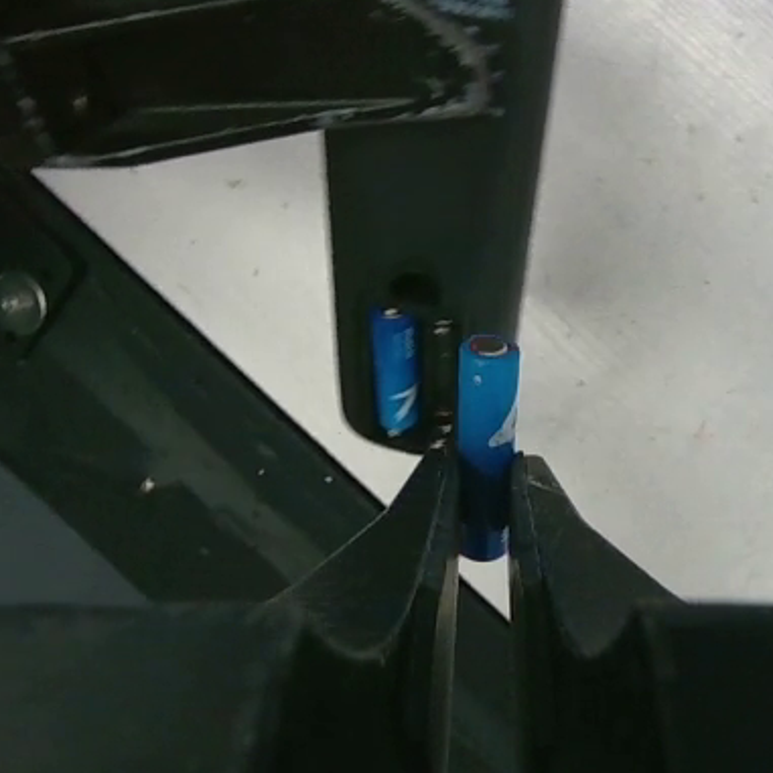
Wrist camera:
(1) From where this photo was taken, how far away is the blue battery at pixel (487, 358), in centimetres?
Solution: 13.0 cm
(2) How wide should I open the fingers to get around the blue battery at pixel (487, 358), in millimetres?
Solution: 10 mm
